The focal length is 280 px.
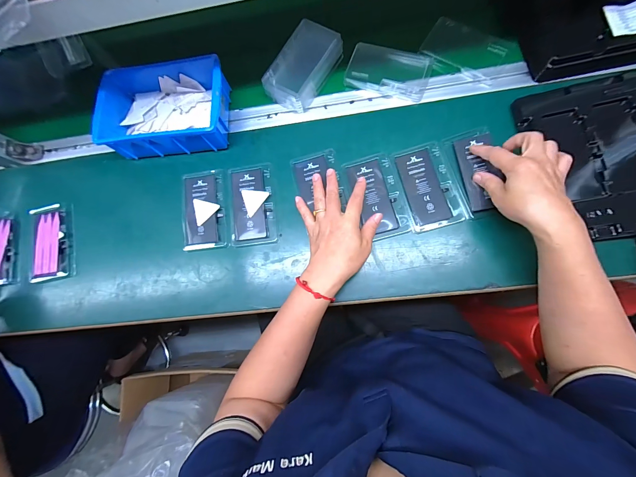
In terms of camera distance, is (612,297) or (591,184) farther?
(591,184)

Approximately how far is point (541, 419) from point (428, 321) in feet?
0.95

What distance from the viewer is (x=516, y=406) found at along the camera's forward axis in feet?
0.76

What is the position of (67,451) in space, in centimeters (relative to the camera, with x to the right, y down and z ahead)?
(-61.3, 52.0, 68.8)

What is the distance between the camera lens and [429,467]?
0.19 meters

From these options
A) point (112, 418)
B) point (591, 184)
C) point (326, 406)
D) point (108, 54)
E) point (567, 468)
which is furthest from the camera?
point (112, 418)

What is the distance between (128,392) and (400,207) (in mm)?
874

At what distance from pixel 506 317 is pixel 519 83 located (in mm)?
587

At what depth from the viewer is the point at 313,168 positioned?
17.29 inches

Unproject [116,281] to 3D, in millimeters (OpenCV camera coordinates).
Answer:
(-329, 71, 461)

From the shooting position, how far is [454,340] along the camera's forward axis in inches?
18.51

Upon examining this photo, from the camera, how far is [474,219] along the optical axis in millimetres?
402

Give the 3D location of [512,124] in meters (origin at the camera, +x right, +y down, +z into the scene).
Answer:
(0.290, -0.170, 0.420)

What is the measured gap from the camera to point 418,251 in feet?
1.35

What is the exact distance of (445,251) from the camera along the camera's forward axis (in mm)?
405

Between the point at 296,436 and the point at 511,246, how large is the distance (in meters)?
0.35

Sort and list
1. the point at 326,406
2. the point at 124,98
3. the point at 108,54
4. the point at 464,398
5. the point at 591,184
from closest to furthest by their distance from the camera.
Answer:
the point at 464,398 → the point at 326,406 → the point at 591,184 → the point at 124,98 → the point at 108,54

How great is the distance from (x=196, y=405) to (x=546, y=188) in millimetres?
746

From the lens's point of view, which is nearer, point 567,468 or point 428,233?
point 567,468

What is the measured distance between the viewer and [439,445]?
210mm

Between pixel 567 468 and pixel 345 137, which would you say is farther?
pixel 345 137

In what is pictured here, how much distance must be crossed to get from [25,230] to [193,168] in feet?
1.06

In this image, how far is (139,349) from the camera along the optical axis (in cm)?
98.1
